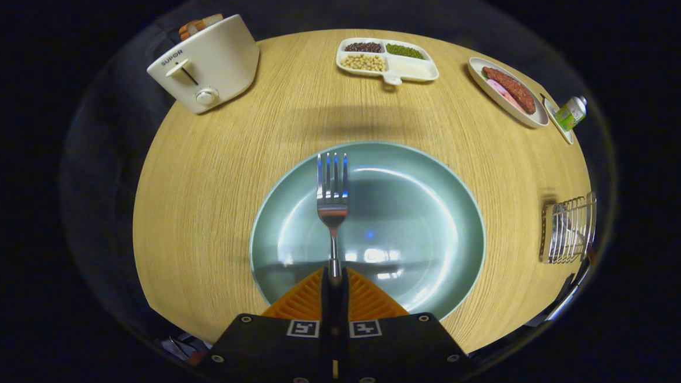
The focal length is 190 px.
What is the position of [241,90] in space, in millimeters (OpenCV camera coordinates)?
(-154, -184, 231)

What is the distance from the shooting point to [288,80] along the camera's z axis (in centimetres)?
24.9

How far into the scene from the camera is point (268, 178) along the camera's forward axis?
206 mm

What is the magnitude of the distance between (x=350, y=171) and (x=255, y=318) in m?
0.16

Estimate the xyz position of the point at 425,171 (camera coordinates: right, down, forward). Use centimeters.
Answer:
(8.1, -2.2, 16.9)

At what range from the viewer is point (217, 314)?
6.63 inches

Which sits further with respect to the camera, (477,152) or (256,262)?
(477,152)

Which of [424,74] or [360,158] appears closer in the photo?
[360,158]

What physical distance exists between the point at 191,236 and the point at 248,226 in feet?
0.35

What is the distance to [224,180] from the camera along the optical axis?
0.698 ft

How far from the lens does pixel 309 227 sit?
0.18 metres

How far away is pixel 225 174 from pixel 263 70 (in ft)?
0.80

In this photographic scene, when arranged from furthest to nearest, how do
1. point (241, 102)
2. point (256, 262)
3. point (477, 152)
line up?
1. point (241, 102)
2. point (477, 152)
3. point (256, 262)

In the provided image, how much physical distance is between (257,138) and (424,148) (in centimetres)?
20.7

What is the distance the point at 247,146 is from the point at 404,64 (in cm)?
28.4

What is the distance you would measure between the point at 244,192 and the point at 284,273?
0.381ft

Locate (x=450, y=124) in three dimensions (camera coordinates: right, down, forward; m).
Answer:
(0.144, -0.101, 0.206)

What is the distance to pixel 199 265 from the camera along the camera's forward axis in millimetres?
187

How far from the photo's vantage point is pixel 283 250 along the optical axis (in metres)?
0.17

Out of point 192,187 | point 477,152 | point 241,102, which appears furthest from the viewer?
point 241,102

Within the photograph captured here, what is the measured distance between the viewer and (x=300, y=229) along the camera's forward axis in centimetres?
17.7

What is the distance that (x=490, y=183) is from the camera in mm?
182

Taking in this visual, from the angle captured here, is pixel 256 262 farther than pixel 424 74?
No
